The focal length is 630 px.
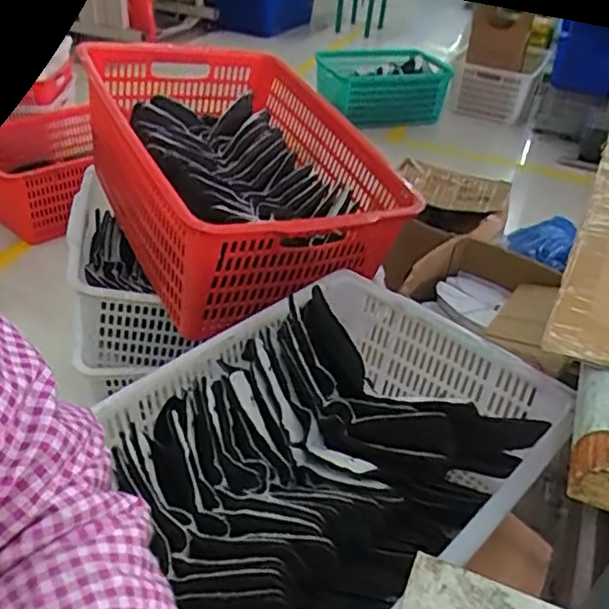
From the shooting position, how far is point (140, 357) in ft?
3.81

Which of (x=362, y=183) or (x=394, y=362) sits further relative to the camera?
(x=362, y=183)

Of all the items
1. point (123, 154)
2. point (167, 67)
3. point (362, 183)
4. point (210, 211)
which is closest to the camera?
point (210, 211)

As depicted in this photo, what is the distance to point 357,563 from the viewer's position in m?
0.63

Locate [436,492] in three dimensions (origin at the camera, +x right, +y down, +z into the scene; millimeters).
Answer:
(148, 210, 709)

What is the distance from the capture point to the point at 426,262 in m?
1.36

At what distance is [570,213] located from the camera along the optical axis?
2.13 meters

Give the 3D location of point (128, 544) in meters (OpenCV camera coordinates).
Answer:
(-0.082, 0.112, 0.297)

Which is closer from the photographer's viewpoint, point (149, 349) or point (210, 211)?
point (210, 211)

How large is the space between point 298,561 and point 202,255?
42.8cm

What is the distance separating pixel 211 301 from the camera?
91.9 centimetres

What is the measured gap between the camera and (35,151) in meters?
2.27

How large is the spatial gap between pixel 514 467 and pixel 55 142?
6.825 feet

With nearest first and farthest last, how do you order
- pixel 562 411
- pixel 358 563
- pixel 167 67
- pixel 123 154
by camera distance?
pixel 358 563, pixel 562 411, pixel 123 154, pixel 167 67

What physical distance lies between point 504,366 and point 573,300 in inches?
10.59

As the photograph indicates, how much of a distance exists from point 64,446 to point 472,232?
1517 mm

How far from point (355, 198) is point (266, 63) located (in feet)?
1.37

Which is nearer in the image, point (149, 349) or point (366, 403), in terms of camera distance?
point (366, 403)

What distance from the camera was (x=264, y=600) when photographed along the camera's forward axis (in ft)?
1.71

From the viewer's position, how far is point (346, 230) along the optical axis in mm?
938

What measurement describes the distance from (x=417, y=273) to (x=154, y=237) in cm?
62.6

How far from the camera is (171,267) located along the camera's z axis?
93.0 centimetres

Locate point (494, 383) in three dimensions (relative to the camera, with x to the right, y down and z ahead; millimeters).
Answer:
(252, 105, 843)
